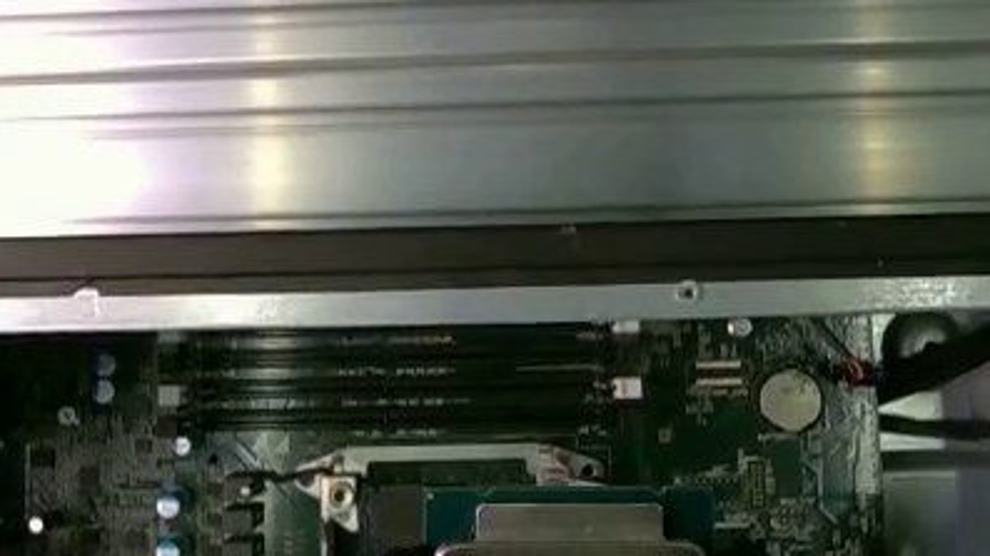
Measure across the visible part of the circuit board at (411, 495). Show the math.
Physical span ≈ 28.1 cm
Edge pixels: (35, 531), (877, 451)
Apparent span = √((877 - 35)² + (531 - 451)²) = 846 px
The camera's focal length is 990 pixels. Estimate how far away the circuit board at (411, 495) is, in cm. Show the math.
Distance from the camera = focal length · physical span / apparent span = 990 · 28.1 / 846 = 32.9 cm
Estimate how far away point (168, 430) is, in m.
0.321
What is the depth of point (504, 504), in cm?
15.5
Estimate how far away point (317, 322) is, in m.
0.188
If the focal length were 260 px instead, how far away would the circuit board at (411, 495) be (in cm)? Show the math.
Distance from the camera = focal length · physical span / apparent span = 260 · 28.1 / 846 = 8.6 cm
